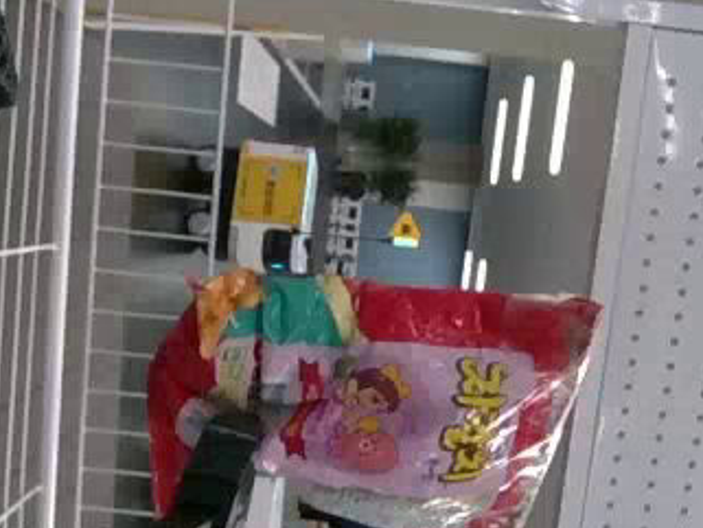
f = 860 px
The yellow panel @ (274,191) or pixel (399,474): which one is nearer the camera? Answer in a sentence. Of the yellow panel @ (274,191) and pixel (399,474), the shallower in depth is pixel (399,474).
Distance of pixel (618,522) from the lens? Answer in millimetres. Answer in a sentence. Relative to the camera, pixel (618,522) sits at a depth of 559 millimetres.
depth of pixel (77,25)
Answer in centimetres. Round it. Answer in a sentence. Along the camera's viewing axis, pixel (77,25) is 54 centimetres out.
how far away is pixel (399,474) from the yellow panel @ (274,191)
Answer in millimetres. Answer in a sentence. The distance separating the yellow panel @ (274,191) and pixel (399,474) is roughly 4436 millimetres.
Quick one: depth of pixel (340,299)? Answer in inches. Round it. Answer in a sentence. Pixel (340,299) lies at roughly 17 inches from the camera.
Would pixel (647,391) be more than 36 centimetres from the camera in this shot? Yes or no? yes
